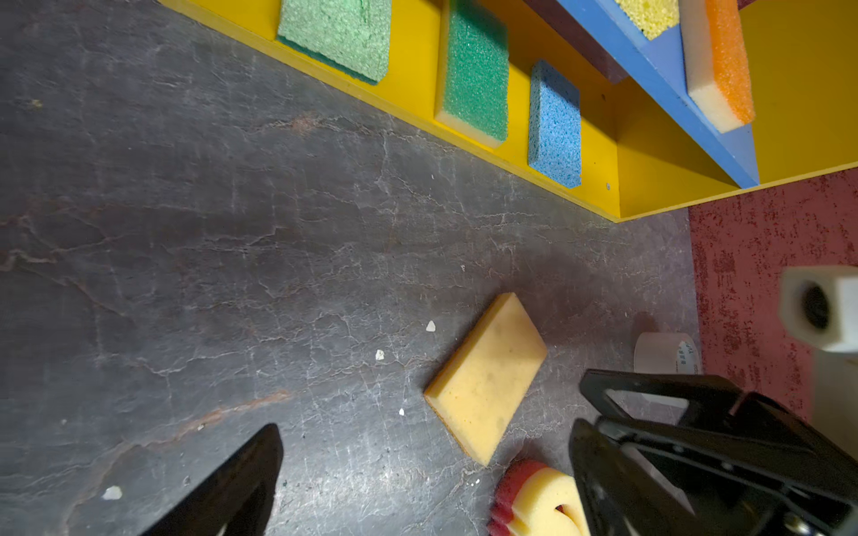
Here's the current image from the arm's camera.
In a horizontally flipped copy of this image, which side of the green sponge at (338, 30) would the orange-faced sponge at (713, 41) be on, right or left?
=> Left.
Suppose the picture is rotated 180 degrees. Which side of the gripper would the orange-faced sponge at (713, 41) then be on, left or right?
=> Left.
Suppose the right side of the image were blacked out. Would the yellow sponge at (657, 23) be hidden?
=> Yes.
Suppose a robot must pull the yellow sponge at (657, 23), not push it, so it ends up further off-centre in the image. Which side of the yellow sponge at (657, 23) should the gripper hold, left or right?
=> Right.
Suppose the green sponge at (338, 30) is pushed on its right side, camera view. Does it slide toward the blue sponge at (555, 97)?
=> No.
In a depth map coloured red for near and blue for far, would the yellow sponge at (657, 23) be bluer than the blue sponge at (555, 97)?
=> No.
